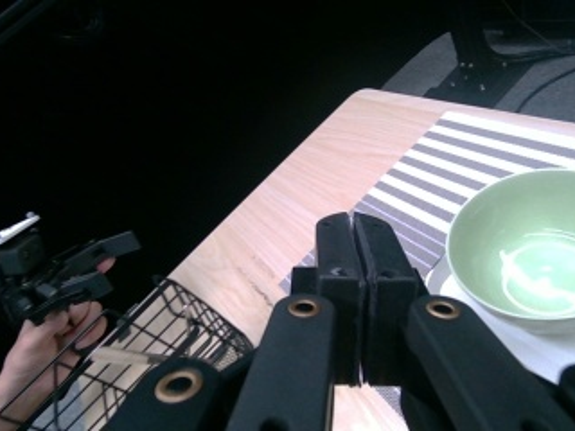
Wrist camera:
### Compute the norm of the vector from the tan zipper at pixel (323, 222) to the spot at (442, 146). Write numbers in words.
no tan zipper in view

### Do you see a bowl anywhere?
yep

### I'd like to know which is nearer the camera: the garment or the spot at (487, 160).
not found

